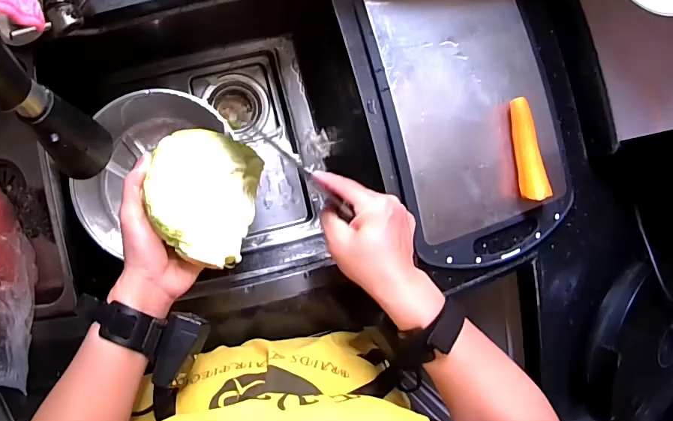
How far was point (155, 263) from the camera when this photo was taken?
1.248 ft

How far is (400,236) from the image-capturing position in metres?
0.415

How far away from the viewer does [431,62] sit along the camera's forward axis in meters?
0.541

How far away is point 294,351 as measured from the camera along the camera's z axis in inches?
17.24

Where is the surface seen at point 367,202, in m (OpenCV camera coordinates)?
(0.027, -0.007, 0.407)

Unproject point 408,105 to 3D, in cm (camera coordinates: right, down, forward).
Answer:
(8.8, -12.1, 53.5)

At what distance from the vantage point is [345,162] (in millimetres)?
714

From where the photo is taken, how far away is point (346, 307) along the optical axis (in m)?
0.552

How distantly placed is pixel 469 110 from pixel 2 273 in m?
0.600

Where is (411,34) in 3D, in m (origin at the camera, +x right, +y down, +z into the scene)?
(0.098, -0.211, 0.535)

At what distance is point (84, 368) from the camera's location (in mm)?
337

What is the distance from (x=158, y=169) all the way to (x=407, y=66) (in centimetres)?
31.7

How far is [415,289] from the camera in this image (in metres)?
0.399

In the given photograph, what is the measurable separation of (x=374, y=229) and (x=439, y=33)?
292 millimetres

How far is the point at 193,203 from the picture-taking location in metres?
0.388
